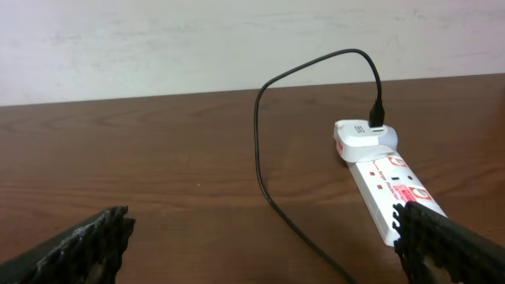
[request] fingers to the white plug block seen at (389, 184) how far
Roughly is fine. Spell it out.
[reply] twenty-five centimetres
